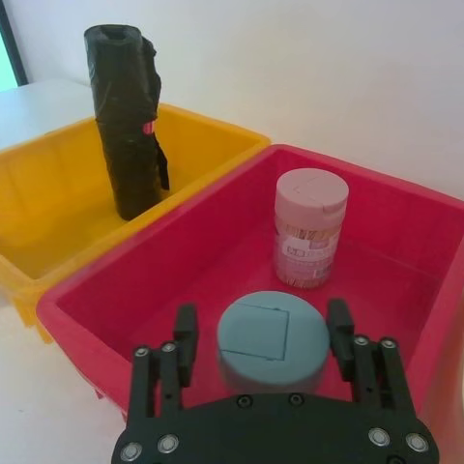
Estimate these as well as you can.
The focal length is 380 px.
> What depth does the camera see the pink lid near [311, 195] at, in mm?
253 mm
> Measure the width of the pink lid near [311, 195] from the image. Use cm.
4.7 cm
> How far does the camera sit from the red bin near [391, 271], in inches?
12.2 in
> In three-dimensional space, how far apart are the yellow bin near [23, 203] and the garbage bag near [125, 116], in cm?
13.6 cm
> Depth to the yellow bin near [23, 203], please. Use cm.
34.5 cm
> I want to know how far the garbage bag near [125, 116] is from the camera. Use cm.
29.5 cm
